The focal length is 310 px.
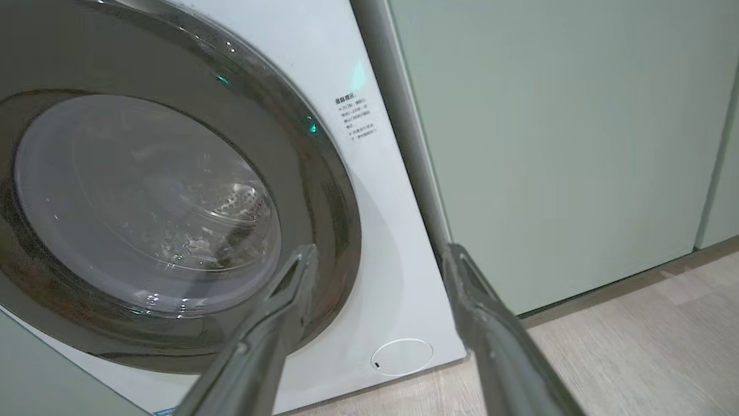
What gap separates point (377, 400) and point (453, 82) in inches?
22.85

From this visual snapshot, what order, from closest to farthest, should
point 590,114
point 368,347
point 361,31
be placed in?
point 361,31, point 590,114, point 368,347

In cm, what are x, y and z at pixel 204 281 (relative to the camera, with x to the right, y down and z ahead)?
(-23.8, 10.6, 45.9)

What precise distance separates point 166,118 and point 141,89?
1.63 inches

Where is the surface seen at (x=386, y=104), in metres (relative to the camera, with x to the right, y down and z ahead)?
(0.019, -0.117, 0.353)

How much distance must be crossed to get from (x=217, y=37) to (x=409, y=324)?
465mm

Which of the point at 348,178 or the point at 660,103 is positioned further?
the point at 660,103

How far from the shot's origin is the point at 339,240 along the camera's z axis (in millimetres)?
369

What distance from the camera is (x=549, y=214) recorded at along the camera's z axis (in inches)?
17.72

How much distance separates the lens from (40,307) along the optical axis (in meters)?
0.404

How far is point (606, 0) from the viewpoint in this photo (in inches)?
12.51

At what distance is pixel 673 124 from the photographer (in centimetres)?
40.4

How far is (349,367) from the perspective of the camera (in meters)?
0.565

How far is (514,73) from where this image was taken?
345 millimetres

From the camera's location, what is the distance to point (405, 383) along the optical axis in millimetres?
614

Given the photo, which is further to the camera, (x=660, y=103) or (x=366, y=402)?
(x=366, y=402)

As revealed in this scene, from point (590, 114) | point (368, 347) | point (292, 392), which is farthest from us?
point (292, 392)

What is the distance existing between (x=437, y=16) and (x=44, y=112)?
401 mm

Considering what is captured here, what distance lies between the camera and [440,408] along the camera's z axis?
557 mm

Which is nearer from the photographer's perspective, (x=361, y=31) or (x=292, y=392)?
(x=361, y=31)

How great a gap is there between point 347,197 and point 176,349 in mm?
361

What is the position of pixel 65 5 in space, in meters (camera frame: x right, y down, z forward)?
(-0.246, -0.164, 0.240)

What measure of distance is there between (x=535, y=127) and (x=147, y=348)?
2.022ft
